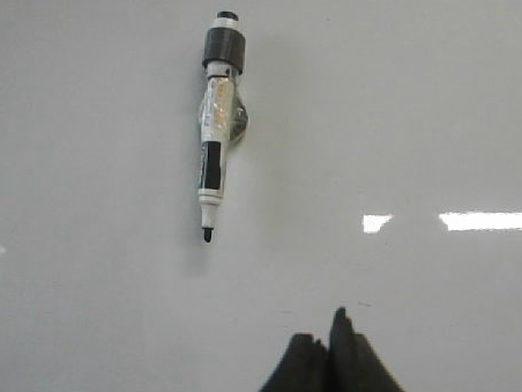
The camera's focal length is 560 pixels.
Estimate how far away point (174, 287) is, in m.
0.351
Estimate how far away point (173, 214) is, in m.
0.353
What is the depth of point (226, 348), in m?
0.350
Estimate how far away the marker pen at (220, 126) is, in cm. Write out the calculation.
Physical size ~ 2.9 cm
Opposite edges: (199, 126), (246, 127)
Size in pixels = sqrt((246 - 199)**2 + (127 - 126)**2) = 47 px
Distance = focal length * physical size / size in pixels = 560 * 2.9 / 47 = 34.6 cm
